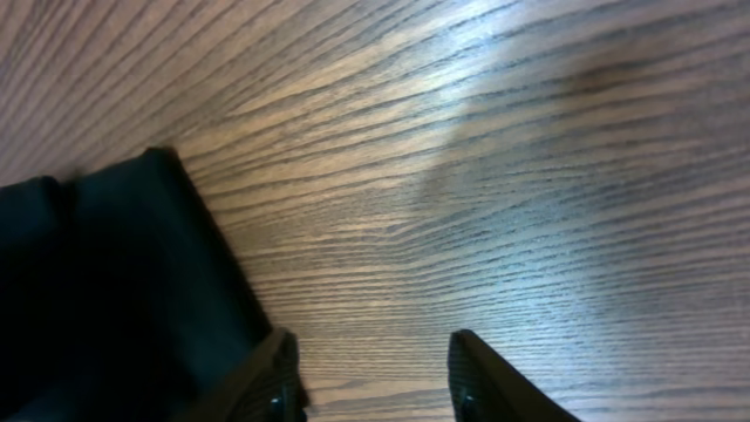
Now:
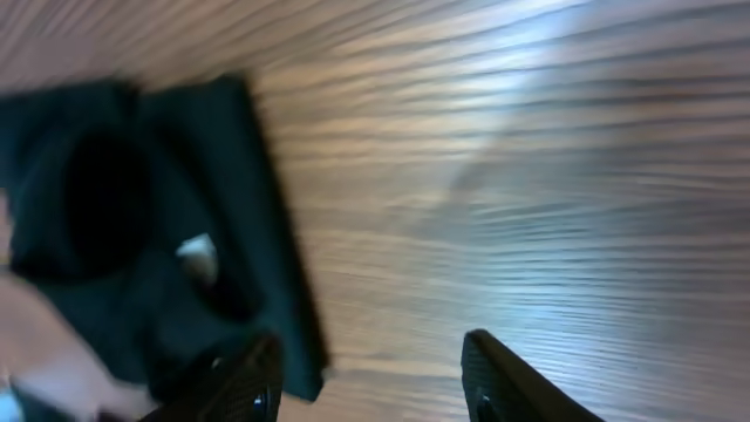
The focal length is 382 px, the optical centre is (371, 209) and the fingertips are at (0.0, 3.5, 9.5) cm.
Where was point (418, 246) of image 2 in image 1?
[355, 273]
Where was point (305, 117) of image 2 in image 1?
[227, 173]
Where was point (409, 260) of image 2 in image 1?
[350, 288]
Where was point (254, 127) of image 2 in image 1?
[186, 188]
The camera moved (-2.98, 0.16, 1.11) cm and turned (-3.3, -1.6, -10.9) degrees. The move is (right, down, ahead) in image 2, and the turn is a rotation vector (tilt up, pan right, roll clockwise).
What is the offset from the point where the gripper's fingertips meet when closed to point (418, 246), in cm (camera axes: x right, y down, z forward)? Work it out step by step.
In image 1: (355, 273)
Lens distortion: small
With the camera's turn undone = (355, 273) rotated by (3.3, 1.6, 10.9) degrees = (356, 248)
Parallax in x = 356 − 418 = -62 px
Pixels from centre = 356 − 371 = -15 px
Depth = (focal length × move right − pixels from centre × move ahead) / parallax = (382 × (-2.98) − (-15) × 1.11) / (-62) = (-1138.36 − (-16.65)) / (-62) = -1121.71 / (-62) = 18.1 cm
Right of the camera = (x − centre x) × depth / focal length = (418 − 371) × 18.1 / 382 = 2.2 cm
Down from the camera = (y − centre y) × depth / focal length = (246 − 209) × 18.1 / 382 = 1.8 cm
Offset = (right, down, depth) − fingertips = (2.2, 1.8, 18.1) − (0.0, 3.5, 9.5) = (2.2, -1.7, 8.6) cm
Would closing now pinch that exact spot? no
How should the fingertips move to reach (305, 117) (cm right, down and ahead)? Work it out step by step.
In image 1: (227, 173)
Lens distortion: small
With the camera's turn undone = (227, 173) rotated by (3.3, 1.6, 10.9) degrees = (249, 126)
Parallax in x = 249 − 305 = -56 px
Pixels from centre = 249 − 371 = -122 px
Depth = (focal length × move right − pixels from centre × move ahead) / parallax = (382 × (-2.98) − (-122) × 1.11) / (-56) = (-1138.36 − (-135.42)) / (-56) = -1002.94 / (-56) = 17.9 cm
Right of the camera = (x − centre x) × depth / focal length = (305 − 371) × 17.9 / 382 = -3.1 cm
Down from the camera = (y − centre y) × depth / focal length = (117 − 209) × 17.9 / 382 = -4.3 cm
Offset = (right, down, depth) − fingertips = (-3.1, -4.3, 17.9) − (0.0, 3.5, 9.5) = (-3.1, -7.8, 8.4) cm
Would closing now pinch that exact spot? no
